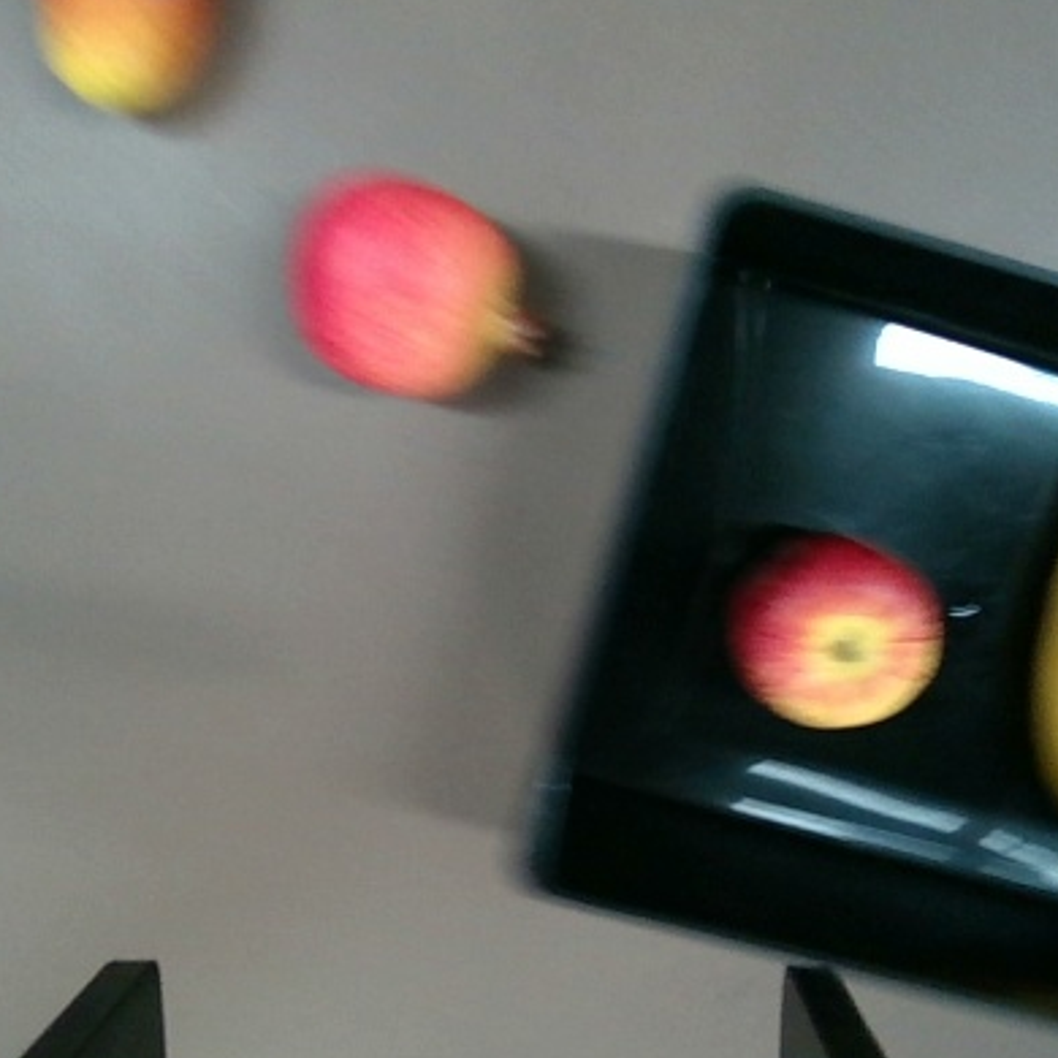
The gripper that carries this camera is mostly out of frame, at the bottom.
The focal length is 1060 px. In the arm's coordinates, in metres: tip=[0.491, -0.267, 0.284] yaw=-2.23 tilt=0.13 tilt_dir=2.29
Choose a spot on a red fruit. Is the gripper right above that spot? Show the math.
Red fruit: at (128, 28)
Spot straight below the gripper: (529, 624)
Gap right in the image ~ -0.131 m
Gap up in the image ~ 0.223 m
Image right, in the arm's axes = (cos(yaw), sin(yaw)) = (cos(-2.23), sin(-2.23)) = (-0.612, -0.790)
Image up, in the arm's axes = (-sin(yaw), cos(yaw)) = (0.790, -0.612)
Move = gap right * image right + gap up * image up = -0.131 * (-0.612, -0.790) + 0.223 * (0.790, -0.612) = (0.256, -0.033) m
Target = tip + move = (0.491, -0.267) + (0.256, -0.033) = (0.747, -0.300) m
Length of the move = sqrt(0.256**2 + (-0.033)**2) = 0.258 m
Lined up (within 0.02 m)? 0.258 >= 0.02, so no
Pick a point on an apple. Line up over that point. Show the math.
Apple: at (834, 619)
Spot straight below the gripper: (529, 624)
Gap right in the image ~ 0.111 m
Gap up in the image ~ 0.015 m
Image right, in the arm's axes = (cos(yaw), sin(yaw)) = (cos(-2.23), sin(-2.23)) = (-0.612, -0.790)
Image up, in the arm's axes = (-sin(yaw), cos(yaw)) = (0.790, -0.612)
Move = gap right * image right + gap up * image up = 0.111 * (-0.612, -0.790) + 0.015 * (0.790, -0.612) = (-0.056, -0.097) m
Target = tip + move = (0.491, -0.267) + (-0.056, -0.097) = (0.435, -0.364) m
Length of the move = sqrt((-0.056)**2 + (-0.097)**2) = 0.112 m
Lined up already (within 0.02 m)? 0.112 >= 0.02, so no
